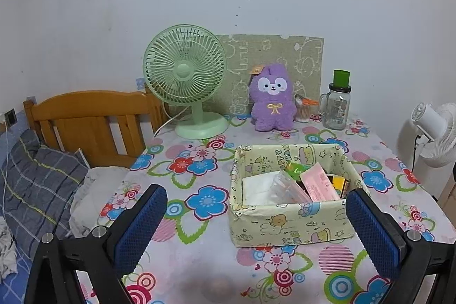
> Making a two-panel strip of the purple plush toy and the white floor fan arranged as they are in the photo, which panel goes on the right, the purple plush toy or the white floor fan?
the white floor fan
> Is the claim 'the wooden headboard at column 79, row 116 is not on the right side of the photo' correct?
yes
> Pulling the white floor fan to centre it in the picture: is the leading edge its left or right side?
left
